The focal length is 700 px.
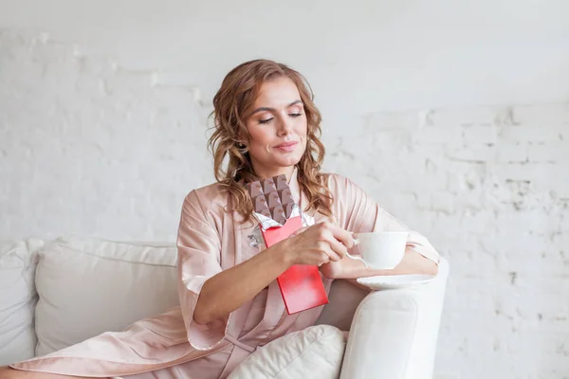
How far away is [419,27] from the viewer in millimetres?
2791

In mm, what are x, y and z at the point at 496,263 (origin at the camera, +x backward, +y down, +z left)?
(-2730, 290, -825)

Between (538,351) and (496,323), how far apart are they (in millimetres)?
182

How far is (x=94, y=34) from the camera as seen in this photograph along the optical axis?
3.22m

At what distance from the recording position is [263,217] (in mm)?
1682

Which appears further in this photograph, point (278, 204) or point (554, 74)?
point (554, 74)

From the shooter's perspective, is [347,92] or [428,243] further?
[347,92]

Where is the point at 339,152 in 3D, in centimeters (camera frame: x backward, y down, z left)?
(-291, -16, -23)

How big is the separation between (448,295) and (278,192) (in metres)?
1.33

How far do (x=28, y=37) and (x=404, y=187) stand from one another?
6.21 feet

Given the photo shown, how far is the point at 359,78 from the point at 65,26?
1.42 meters

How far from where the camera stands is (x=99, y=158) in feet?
10.6

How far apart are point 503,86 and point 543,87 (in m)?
0.15

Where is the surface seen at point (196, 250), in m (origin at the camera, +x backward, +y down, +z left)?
(-1.76, 0.15, 0.22)

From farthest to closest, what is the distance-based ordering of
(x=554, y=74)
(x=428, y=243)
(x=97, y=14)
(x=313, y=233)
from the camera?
1. (x=97, y=14)
2. (x=554, y=74)
3. (x=428, y=243)
4. (x=313, y=233)

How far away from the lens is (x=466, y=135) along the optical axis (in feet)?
9.04

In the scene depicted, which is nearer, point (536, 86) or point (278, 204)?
point (278, 204)

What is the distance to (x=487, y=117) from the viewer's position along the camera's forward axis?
2.72m

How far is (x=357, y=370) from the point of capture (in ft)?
4.88

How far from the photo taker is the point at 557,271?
2662 mm

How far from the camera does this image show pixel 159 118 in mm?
3146

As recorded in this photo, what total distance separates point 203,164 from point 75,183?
64 cm

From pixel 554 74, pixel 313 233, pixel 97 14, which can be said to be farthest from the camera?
pixel 97 14
